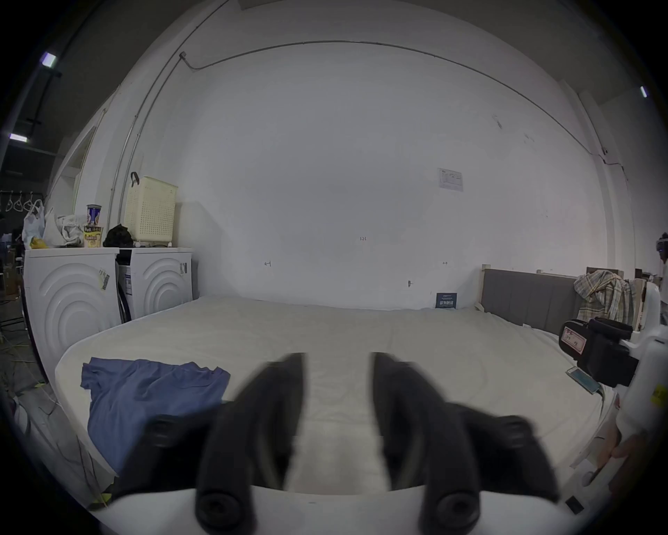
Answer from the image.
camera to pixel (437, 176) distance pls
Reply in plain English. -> It's roughly 1.24 m from the lens.
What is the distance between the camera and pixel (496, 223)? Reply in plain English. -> Approximately 1.22 m.
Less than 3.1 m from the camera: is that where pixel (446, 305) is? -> yes
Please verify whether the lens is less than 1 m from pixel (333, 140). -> no
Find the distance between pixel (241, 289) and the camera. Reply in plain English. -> It's roughly 1.34 m from the lens.
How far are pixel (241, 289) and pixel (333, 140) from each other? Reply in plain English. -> ~1.28 m
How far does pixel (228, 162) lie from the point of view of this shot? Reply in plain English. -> Pixel (228, 162) sits about 1.30 m away.
